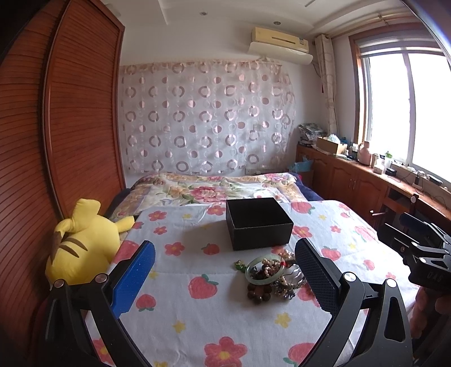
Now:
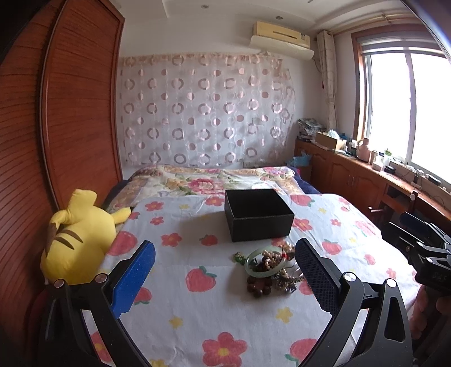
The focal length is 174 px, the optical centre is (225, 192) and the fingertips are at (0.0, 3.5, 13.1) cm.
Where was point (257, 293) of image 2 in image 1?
[257, 300]
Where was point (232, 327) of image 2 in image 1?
[233, 329]
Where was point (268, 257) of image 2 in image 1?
[267, 265]
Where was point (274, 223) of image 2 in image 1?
[274, 231]
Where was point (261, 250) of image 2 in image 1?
[261, 258]
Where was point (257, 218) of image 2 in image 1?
[256, 229]
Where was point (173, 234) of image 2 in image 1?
[176, 243]
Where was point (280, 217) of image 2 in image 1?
[279, 226]
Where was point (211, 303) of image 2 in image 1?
[213, 308]
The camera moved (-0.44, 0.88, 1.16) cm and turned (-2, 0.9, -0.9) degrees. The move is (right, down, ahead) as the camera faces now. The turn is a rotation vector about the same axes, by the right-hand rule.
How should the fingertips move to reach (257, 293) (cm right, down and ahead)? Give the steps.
In image 1: (257, 300)
Lens distortion: too large to triangulate
Depth ≈ 22.4 cm
Right of the camera ≈ 4.9 cm
Down from the camera ≈ 15.1 cm
Offset = (right, down, depth) - fingertips = (4.9, 15.1, 22.4) - (0.0, 3.5, 13.1) = (4.9, 11.6, 9.3) cm
Is that point where the fingertips would close? no
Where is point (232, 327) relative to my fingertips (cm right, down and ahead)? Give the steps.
In image 1: (233, 329)
Lens distortion: too large to triangulate
Depth ≈ 17.8 cm
Right of the camera ≈ 1.0 cm
Down from the camera ≈ 17.9 cm
Offset = (right, down, depth) - fingertips = (1.0, 17.9, 17.8) - (0.0, 3.5, 13.1) = (1.0, 14.4, 4.7) cm
Is that point where the fingertips would close? no
